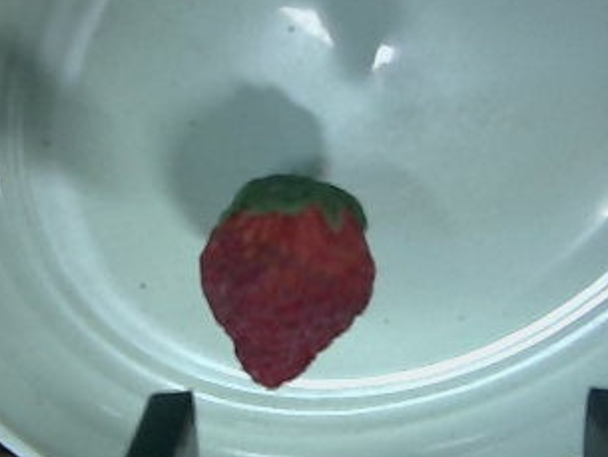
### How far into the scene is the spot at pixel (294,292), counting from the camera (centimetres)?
17.5 centimetres from the camera.

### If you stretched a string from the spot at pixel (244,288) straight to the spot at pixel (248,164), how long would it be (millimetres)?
~23 millimetres

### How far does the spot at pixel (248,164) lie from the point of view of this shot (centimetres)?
Maybe 17.6 centimetres.

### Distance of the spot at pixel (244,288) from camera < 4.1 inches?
No

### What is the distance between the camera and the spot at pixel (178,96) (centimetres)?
Roughly 16.3 centimetres.

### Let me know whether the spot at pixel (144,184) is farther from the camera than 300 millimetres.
No

